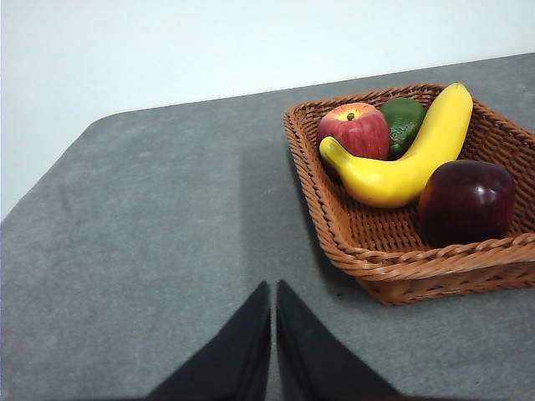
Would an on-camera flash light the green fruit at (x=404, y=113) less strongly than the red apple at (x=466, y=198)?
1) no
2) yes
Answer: 2
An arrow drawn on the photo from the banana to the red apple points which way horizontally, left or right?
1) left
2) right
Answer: 2
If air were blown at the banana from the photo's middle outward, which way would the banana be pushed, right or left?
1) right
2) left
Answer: 1
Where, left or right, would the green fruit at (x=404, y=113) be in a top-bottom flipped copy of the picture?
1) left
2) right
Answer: 2
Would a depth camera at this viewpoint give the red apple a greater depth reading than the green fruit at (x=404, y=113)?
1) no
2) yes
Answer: 1
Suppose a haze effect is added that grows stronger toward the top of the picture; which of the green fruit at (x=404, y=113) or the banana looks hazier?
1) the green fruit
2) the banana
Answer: 1
